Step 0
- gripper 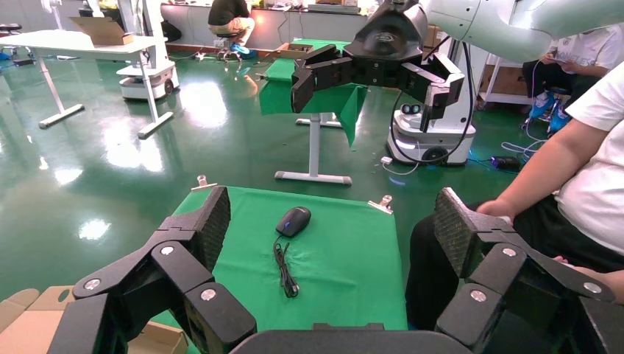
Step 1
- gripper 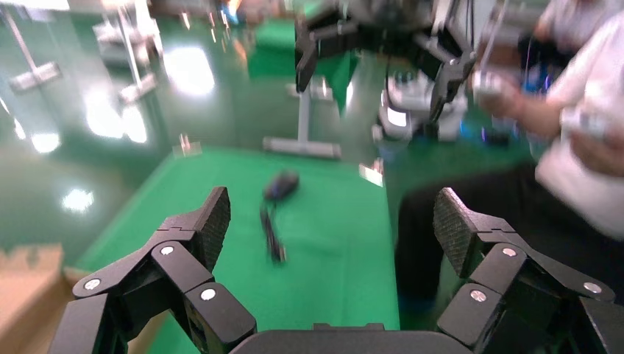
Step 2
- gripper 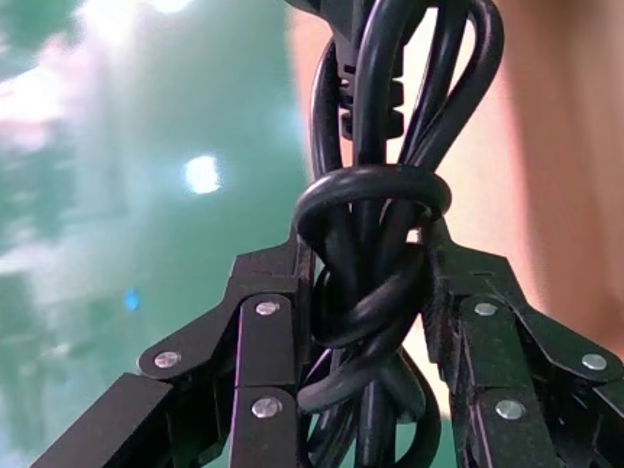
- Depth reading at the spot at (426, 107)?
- 0.146 m
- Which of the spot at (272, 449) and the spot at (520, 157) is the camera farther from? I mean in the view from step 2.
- the spot at (520, 157)
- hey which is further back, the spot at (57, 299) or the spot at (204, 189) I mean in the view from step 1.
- the spot at (204, 189)
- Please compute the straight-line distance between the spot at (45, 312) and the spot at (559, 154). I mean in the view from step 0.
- 1.119 m
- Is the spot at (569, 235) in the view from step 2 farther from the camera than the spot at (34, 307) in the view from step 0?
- no
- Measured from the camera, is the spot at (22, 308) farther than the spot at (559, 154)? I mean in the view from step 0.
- no
